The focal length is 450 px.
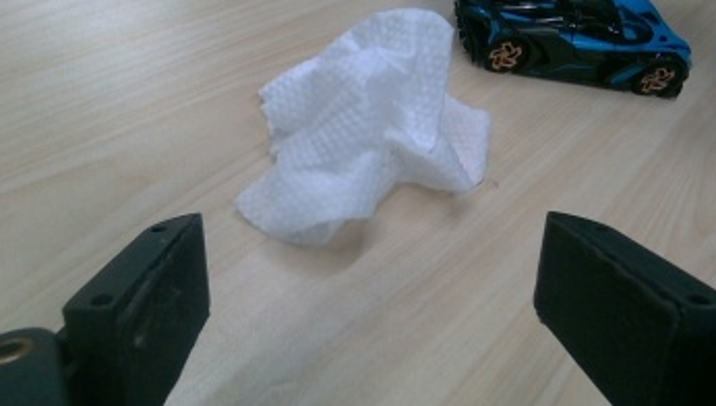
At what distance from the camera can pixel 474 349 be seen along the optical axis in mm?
158

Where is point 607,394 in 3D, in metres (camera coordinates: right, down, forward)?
(0.043, 0.033, 0.080)

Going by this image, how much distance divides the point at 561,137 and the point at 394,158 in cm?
10.7

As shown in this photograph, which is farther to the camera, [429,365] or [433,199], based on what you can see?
[433,199]

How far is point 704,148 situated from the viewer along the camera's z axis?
0.836ft

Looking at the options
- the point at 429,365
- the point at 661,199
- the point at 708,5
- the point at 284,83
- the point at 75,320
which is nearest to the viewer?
the point at 75,320

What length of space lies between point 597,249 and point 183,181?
143 millimetres

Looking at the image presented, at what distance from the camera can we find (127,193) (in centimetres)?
16.3

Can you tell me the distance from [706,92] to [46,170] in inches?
14.10

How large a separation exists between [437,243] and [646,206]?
0.111m

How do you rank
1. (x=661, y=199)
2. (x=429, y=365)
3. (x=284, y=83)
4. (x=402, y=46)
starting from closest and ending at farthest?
1. (x=429, y=365)
2. (x=402, y=46)
3. (x=284, y=83)
4. (x=661, y=199)

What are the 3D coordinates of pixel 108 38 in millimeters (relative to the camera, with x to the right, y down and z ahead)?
(-121, -80, 209)

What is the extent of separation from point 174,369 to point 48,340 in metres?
0.023

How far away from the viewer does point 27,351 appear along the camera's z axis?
2.26 inches

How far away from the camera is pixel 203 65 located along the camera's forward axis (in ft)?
0.692

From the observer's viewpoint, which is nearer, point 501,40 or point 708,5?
point 501,40

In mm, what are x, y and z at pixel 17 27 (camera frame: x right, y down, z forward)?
(-161, -83, 200)

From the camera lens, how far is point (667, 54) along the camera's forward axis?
0.253 metres

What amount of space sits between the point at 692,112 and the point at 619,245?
9.67 inches

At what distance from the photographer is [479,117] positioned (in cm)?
21.3

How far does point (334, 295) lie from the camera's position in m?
0.158

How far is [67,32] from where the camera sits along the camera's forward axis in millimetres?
205

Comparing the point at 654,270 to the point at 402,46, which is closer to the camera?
the point at 654,270
